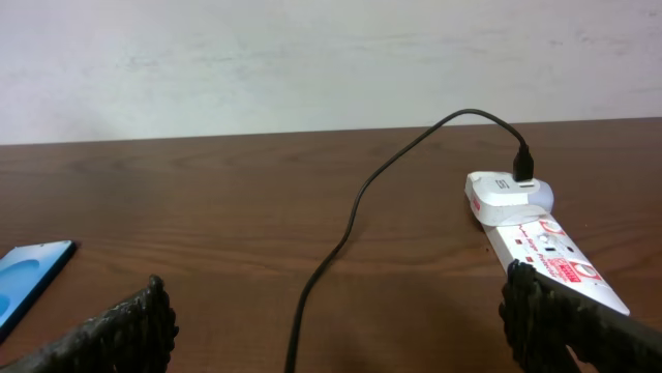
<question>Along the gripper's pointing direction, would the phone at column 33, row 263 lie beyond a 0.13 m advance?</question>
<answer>yes</answer>
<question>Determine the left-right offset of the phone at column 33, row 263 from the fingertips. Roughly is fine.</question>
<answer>0.32 m left</answer>
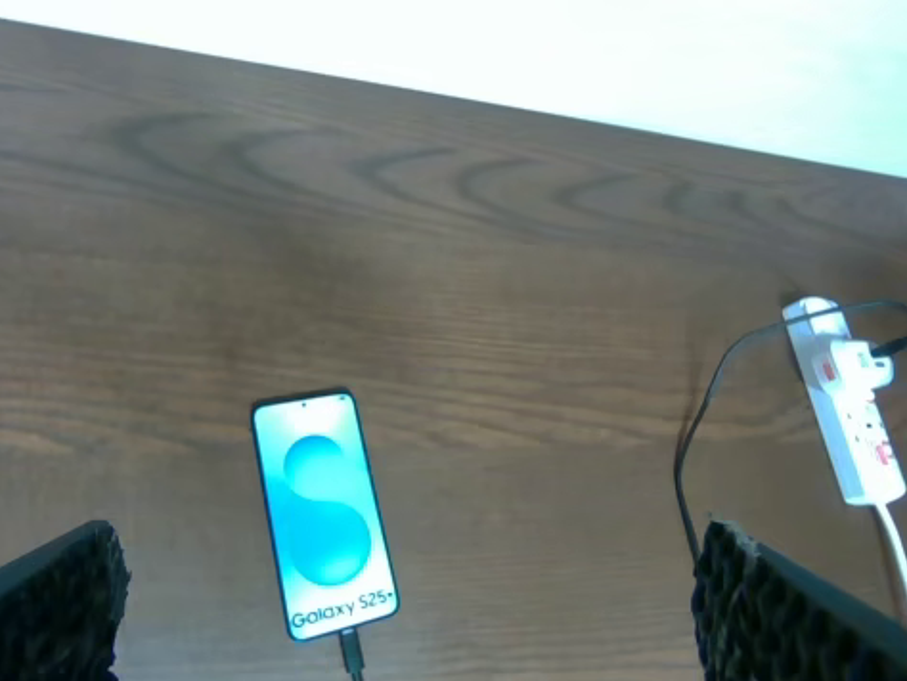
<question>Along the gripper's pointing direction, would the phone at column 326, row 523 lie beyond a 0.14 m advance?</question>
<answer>yes</answer>
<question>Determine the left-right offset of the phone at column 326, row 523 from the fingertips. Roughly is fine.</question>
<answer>0.06 m left</answer>
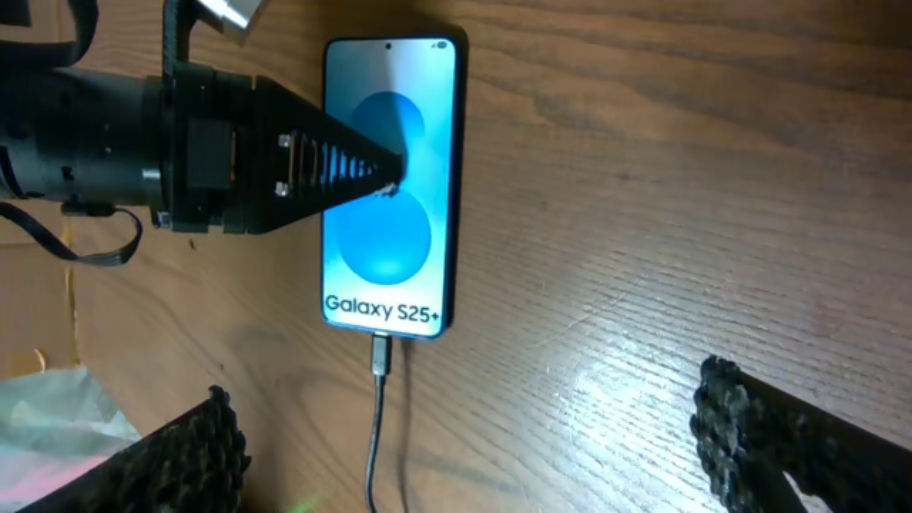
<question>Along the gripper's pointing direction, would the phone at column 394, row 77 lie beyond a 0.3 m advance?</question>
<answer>no</answer>
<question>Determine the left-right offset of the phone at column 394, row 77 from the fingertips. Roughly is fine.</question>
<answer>0.03 m left</answer>
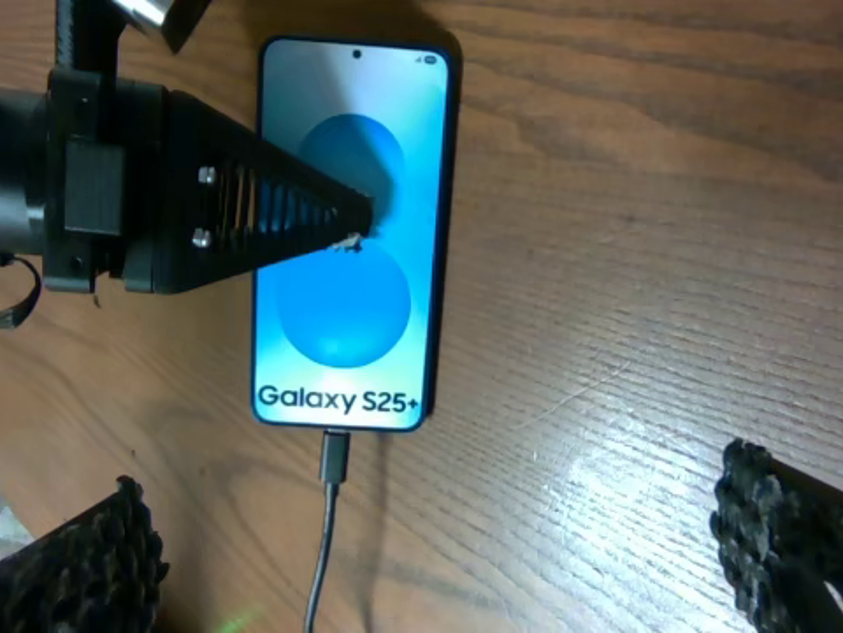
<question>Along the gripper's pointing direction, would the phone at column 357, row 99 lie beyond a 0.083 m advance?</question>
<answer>yes</answer>
